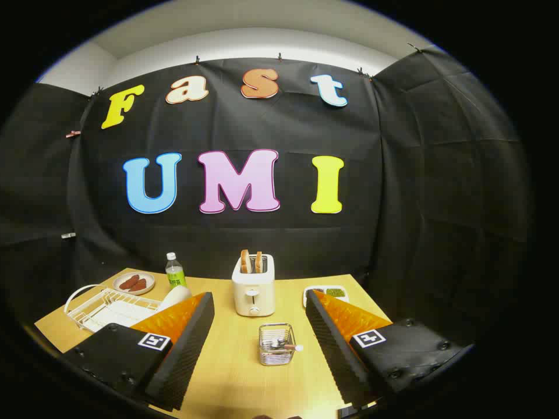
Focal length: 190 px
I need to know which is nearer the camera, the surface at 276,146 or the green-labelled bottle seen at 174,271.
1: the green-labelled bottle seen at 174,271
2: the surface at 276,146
1
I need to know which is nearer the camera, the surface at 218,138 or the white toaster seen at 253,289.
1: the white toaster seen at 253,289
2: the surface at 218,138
1
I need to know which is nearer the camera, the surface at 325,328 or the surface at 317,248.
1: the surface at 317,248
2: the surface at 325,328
2
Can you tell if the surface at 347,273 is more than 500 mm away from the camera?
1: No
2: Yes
2
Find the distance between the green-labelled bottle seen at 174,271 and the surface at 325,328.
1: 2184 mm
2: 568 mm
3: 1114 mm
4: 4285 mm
2
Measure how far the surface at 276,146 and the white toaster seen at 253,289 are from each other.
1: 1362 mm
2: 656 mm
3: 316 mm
2
